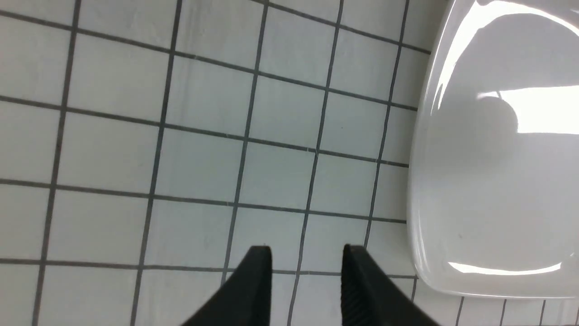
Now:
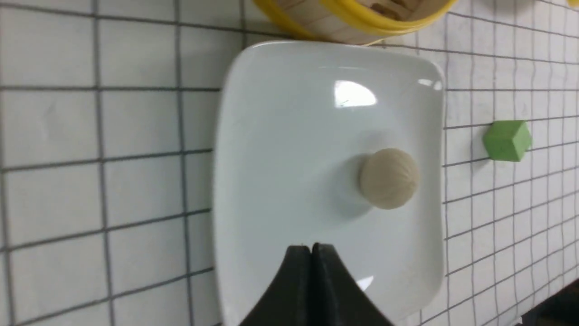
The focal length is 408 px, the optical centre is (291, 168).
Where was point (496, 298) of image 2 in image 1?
out of view
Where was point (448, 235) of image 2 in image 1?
out of view
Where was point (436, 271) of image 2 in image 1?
out of view
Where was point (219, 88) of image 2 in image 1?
out of view
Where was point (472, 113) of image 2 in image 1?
out of view
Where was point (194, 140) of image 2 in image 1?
[423, 33]
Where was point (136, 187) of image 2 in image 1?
[367, 56]
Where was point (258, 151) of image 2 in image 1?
[476, 61]
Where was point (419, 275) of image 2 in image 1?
out of view
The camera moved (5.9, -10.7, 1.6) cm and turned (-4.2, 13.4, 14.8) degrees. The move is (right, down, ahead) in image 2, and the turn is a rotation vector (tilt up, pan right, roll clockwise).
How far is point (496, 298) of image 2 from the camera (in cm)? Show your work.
Same point in image 1: out of view, so can't triangulate
Estimated depth ≈ 51.3 cm
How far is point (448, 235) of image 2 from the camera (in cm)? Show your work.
Same point in image 1: out of view, so can't triangulate
Estimated depth ≈ 45.2 cm
